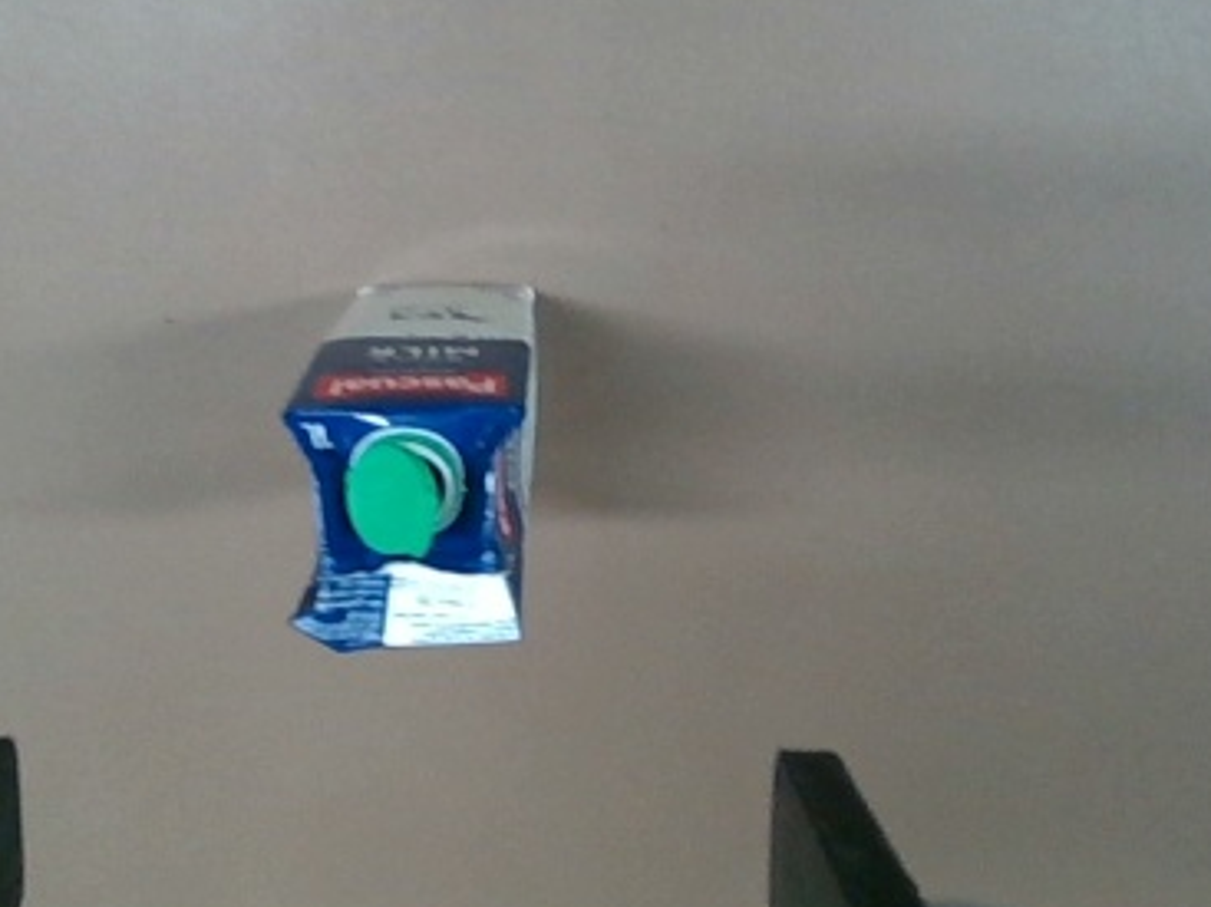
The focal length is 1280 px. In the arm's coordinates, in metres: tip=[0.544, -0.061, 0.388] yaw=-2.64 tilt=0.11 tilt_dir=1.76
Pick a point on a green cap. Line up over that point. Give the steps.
Green cap: pixel (407, 473)
Going straight down, the gripper lands at: (467, 415)
Gap right in the picture ≈ -0.017 m
Gap up in the picture ≈ -0.011 m
Picture right, in the arm's axes = (cos(yaw), sin(yaw)) = (cos(-2.64), sin(-2.64)) = (-0.877, -0.481)
Picture up, in the arm's axes = (-sin(yaw), cos(yaw)) = (0.481, -0.877)
Move = gap right × picture right + gap up × picture up = -0.017 × (-0.877, -0.481) + (-0.011) × (0.481, -0.877) = (0.010, 0.018) m
Target = tip + move = (0.544, -0.061) + (0.010, 0.018) = (0.554, -0.043) m
Length of the move = √(0.010² + 0.018²) = 0.021 m
Already lined up (within 0.02 m)? 0.021 ≥ 0.02, so no
